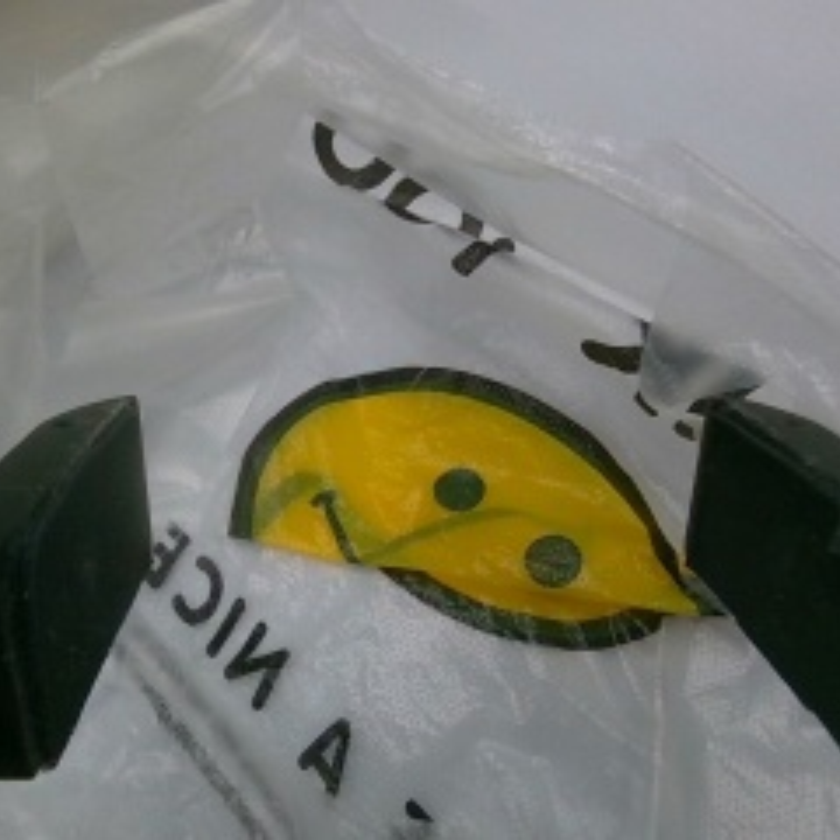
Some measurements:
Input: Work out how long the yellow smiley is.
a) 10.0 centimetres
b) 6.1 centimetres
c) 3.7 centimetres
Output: a
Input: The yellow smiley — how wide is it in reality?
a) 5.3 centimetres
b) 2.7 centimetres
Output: a
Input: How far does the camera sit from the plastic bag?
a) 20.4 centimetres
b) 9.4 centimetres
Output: a
